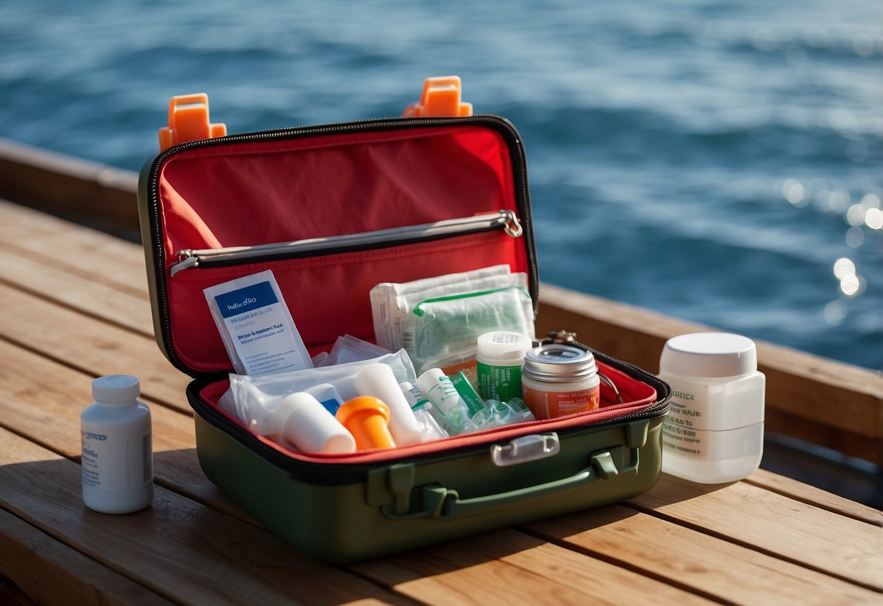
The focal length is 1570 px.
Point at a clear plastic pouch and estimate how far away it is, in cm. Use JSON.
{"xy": [464, 324], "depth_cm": 114.2}
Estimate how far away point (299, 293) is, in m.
1.134
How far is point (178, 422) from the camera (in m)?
1.214
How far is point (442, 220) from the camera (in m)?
1.190
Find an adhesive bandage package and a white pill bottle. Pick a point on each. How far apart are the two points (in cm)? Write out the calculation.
Adhesive bandage package: at (257, 325), depth ≈ 108.7 cm
White pill bottle: at (712, 408), depth ≈ 106.5 cm
Difference in the image plane ≈ 31.5 cm
Depth difference = 108.7 - 106.5 = 2.2 cm
Total distance = √(difference in the image plane² + depth difference²) = √(31.5² + 2.2²) = 31.6 cm
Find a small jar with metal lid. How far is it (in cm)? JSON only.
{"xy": [560, 381], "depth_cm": 103.6}
